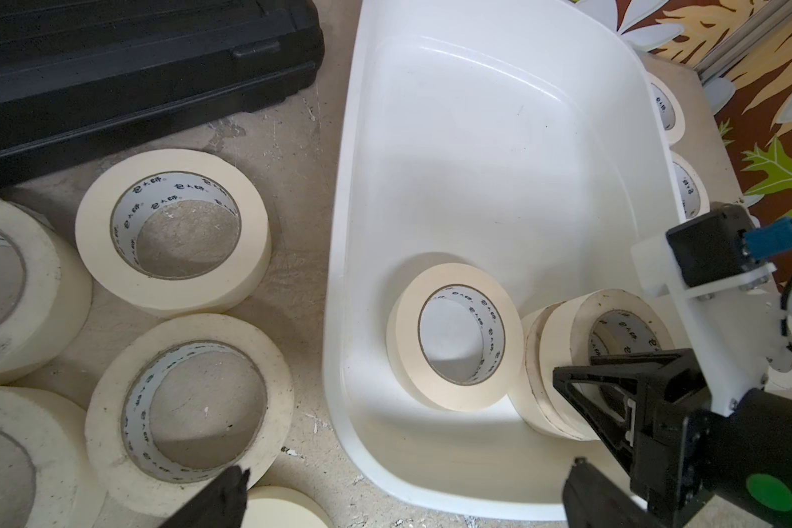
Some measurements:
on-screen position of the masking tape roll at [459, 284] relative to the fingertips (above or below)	above
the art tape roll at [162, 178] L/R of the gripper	left
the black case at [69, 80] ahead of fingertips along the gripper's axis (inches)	7.1
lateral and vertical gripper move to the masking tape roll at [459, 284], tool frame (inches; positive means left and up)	[-1.5, -1.4]
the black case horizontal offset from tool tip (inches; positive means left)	+8.5
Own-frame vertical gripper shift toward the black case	up
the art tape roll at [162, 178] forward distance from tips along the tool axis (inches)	7.7
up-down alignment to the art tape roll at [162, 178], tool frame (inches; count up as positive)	+1.9
